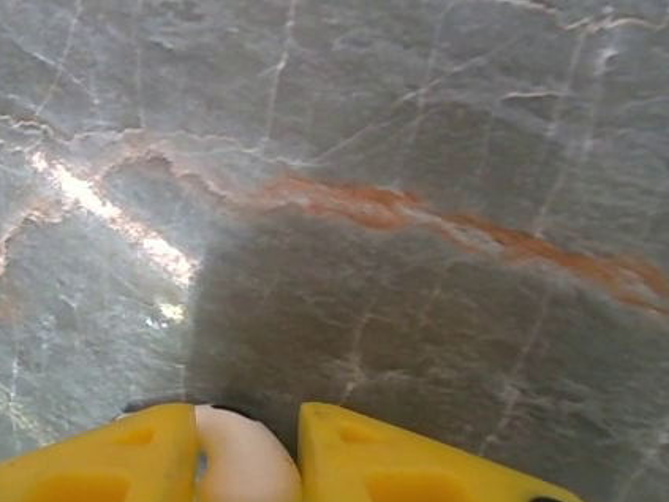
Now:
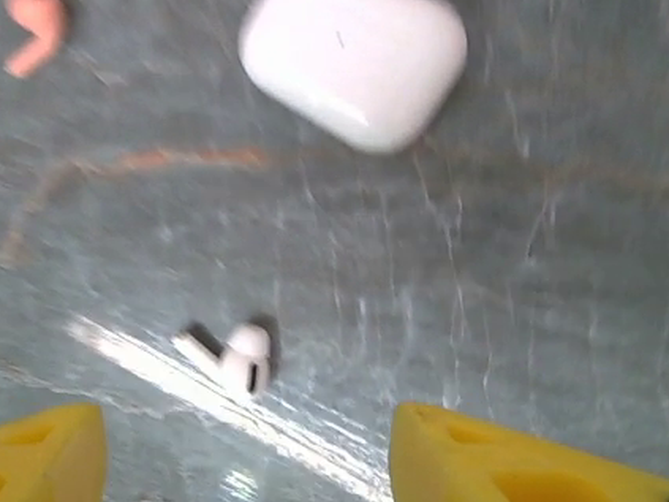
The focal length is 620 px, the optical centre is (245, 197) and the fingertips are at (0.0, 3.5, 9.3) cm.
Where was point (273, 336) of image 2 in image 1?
out of view
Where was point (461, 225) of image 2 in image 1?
out of view
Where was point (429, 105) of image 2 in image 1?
out of view
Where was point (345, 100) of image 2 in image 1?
out of view
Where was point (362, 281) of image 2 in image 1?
out of view
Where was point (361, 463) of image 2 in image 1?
out of view
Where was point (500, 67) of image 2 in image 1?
out of view
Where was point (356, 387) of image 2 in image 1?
out of view
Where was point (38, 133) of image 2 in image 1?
[79, 52]
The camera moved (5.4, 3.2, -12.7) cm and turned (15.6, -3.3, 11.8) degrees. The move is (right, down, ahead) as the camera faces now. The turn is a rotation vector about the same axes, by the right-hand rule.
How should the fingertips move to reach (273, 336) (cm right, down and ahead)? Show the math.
In image 1: out of view, so can't triangulate
Estimated depth ~ 19.3 cm
Right of the camera = (x - centre x) * depth / focal length = (273 - 245) * 19.3 / 620 = 0.9 cm
Down from the camera = (y - centre y) * depth / focal length = (336 - 197) * 19.3 / 620 = 4.3 cm
From the fingertips = (right, down, depth) - fingertips = (0.9, 4.3, 19.3) - (0.0, 3.5, 9.3) = (0.9, 0.8, 10.0) cm
Between the fingers? no
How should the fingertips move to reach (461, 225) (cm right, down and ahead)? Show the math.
In image 1: out of view, so can't triangulate
Estimated depth ~ 17.5 cm
Right of the camera = (x - centre x) * depth / focal length = (461 - 245) * 17.5 / 620 = 6.1 cm
Down from the camera = (y - centre y) * depth / focal length = (225 - 197) * 17.5 / 620 = 0.8 cm
From the fingertips = (right, down, depth) - fingertips = (6.1, 0.8, 17.5) - (0.0, 3.5, 9.3) = (6.1, -2.7, 8.2) cm
Between the fingers? no
